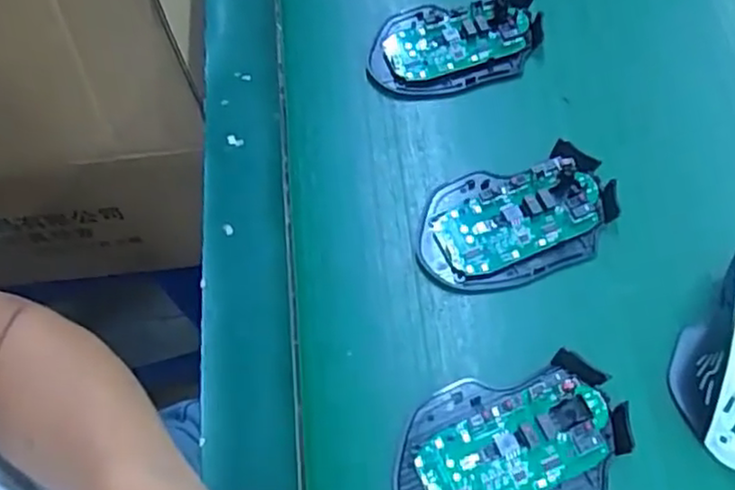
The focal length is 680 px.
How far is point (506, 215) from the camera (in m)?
0.38
